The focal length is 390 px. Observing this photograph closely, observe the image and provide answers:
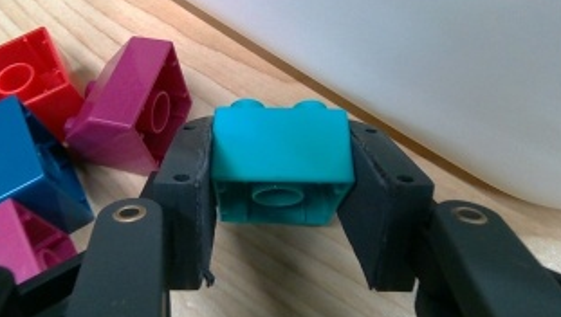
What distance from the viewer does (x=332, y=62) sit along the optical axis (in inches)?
4.52

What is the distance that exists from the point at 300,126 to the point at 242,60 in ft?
0.214

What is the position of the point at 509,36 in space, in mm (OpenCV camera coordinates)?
(42, -23, 75)

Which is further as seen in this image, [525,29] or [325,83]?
[325,83]

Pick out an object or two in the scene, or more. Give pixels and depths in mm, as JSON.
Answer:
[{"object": "white bin", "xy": [424, 31], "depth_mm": 86}, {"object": "teal brick", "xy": [278, 163], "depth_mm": 89}]

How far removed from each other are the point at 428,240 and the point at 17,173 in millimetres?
95

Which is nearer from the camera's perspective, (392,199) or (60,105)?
(392,199)

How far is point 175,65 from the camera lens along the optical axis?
117mm

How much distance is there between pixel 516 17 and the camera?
71 mm

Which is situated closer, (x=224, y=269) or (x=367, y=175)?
(x=367, y=175)

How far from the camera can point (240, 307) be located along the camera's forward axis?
0.354 ft

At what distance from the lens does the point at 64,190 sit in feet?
0.335

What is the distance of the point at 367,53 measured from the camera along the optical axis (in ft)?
0.337

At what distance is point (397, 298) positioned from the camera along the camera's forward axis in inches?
4.29

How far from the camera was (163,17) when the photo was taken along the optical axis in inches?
6.30

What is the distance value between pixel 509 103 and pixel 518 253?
3.6cm

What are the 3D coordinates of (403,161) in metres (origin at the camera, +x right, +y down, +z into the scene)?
(0.025, 0.000, 0.083)
